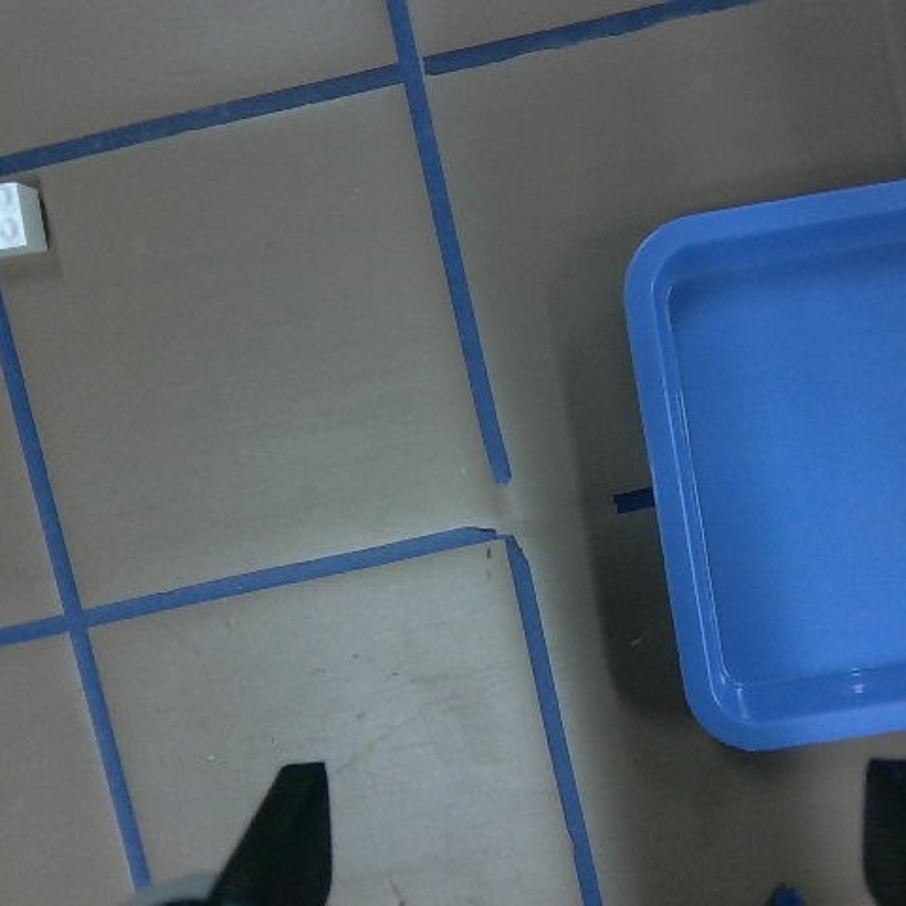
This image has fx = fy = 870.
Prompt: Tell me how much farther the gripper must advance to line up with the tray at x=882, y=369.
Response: 30.0 centimetres

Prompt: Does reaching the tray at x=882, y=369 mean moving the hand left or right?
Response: right

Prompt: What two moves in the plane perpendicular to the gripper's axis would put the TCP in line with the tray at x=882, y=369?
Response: right by 16.8 centimetres; up by 7.1 centimetres

